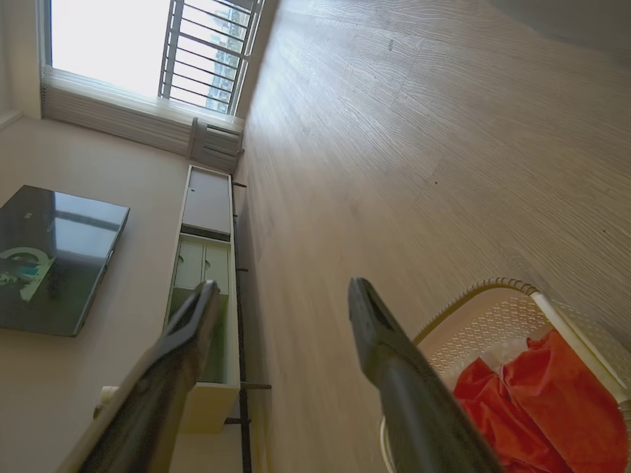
the spot at (267,341) further from lens than the spot at (360,119)
Write 1 for yes and 0 for no.
1

the spot at (582,257) further from lens than the television seen at (18,263)
Write 1 for yes and 0 for no.
0

the low cabinet seen at (206,209) further from lens than the spot at (18,27)
Write 1 for yes and 0 for no.
0

the spot at (116,115) further from lens than the spot at (341,300)
Write 1 for yes and 0 for no.
1

Range to the spot at (110,328)?
Measured from the camera, the spot at (110,328) is 1.6 m away.

